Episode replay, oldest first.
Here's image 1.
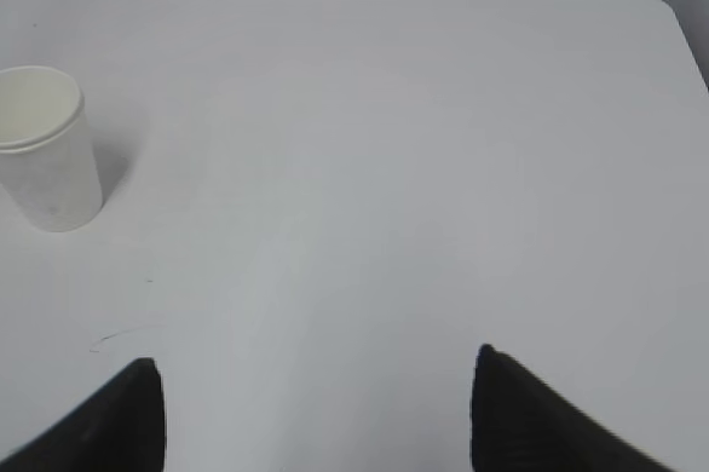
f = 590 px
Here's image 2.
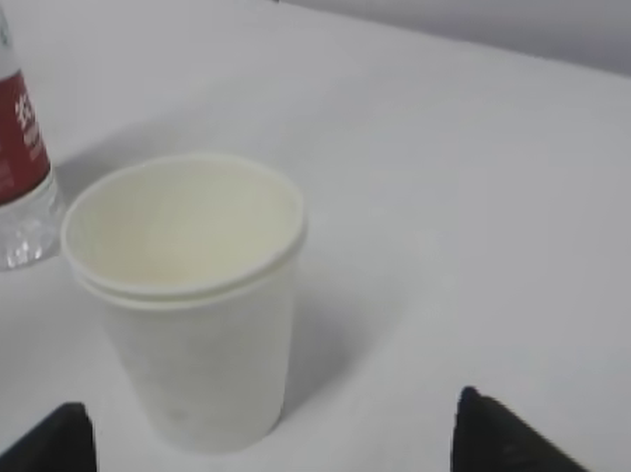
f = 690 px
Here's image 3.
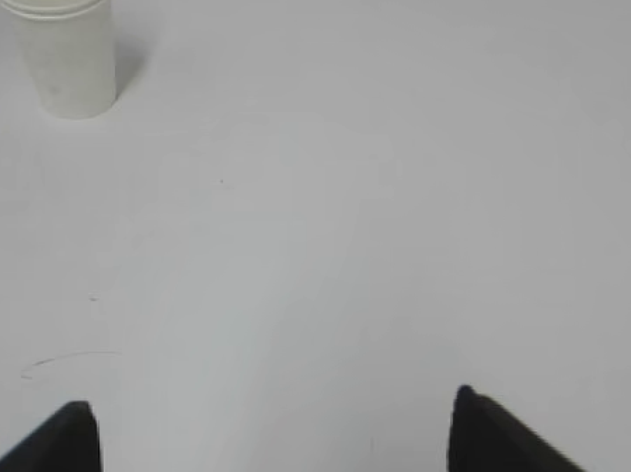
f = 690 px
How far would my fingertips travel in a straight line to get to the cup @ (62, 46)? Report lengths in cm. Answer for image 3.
About 38.4 centimetres
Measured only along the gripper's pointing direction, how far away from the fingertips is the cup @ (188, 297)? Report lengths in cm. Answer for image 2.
About 7.6 centimetres
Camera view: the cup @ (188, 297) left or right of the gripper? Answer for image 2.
Left
